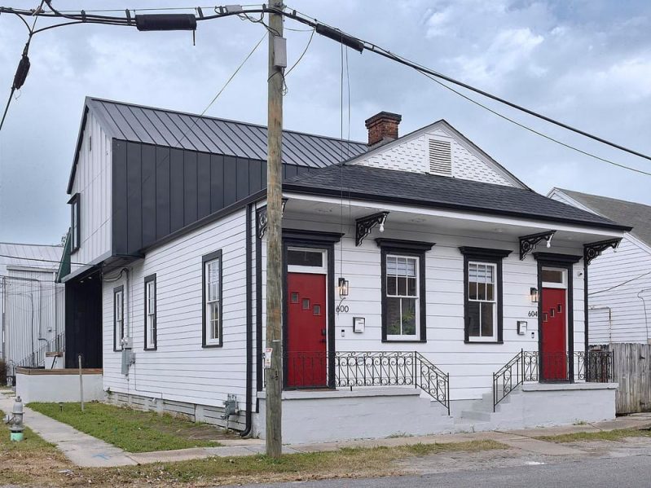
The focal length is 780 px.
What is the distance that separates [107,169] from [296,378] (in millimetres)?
10270

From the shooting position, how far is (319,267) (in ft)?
48.2

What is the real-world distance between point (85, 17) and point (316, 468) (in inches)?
286

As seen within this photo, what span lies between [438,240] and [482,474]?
6.44 m

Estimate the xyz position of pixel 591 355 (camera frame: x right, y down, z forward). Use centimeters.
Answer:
(600, 252, 1767)

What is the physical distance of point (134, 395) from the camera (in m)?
21.3

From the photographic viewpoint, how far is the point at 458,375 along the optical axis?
1589cm

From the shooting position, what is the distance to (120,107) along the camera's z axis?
79.6 feet

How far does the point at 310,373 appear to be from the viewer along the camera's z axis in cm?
1428

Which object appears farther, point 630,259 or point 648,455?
point 630,259

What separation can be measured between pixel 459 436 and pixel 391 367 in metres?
1.81

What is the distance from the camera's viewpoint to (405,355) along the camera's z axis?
1521 cm

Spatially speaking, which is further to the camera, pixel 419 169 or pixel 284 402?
pixel 419 169

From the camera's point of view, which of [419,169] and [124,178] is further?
[124,178]

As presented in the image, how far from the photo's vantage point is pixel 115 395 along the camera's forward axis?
23.2m

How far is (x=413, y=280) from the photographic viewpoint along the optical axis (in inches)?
619

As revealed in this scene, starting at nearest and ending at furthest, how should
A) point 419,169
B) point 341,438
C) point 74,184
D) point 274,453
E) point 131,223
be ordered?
point 274,453, point 341,438, point 419,169, point 131,223, point 74,184

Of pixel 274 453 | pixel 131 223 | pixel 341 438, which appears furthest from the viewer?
pixel 131 223

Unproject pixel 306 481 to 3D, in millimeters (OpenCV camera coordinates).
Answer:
(-240, 3040, 10031)

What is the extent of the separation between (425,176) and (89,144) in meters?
11.9

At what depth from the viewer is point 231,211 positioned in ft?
49.4

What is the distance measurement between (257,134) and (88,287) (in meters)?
8.11

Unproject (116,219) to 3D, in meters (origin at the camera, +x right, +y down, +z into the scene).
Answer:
(-5.45, -0.64, 20.46)
